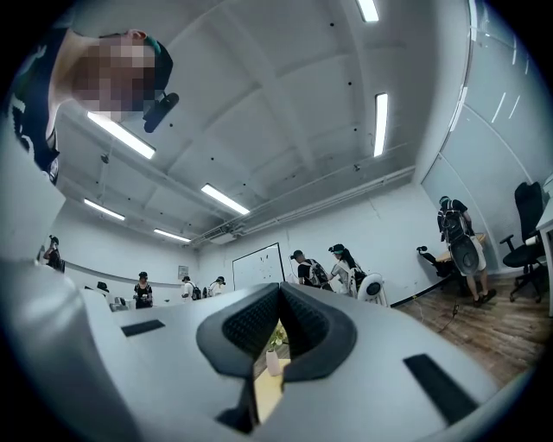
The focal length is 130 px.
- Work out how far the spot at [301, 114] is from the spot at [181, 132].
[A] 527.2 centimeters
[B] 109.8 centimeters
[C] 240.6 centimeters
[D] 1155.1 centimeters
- C
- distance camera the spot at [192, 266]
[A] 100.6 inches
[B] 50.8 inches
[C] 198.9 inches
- C
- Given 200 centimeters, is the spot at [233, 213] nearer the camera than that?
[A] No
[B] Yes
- A
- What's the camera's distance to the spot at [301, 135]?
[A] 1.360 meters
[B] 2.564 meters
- B
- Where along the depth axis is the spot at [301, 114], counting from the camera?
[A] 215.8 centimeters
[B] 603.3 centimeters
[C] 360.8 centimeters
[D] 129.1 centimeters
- A
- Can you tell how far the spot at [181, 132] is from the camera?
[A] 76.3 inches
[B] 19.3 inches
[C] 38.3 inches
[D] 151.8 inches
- A
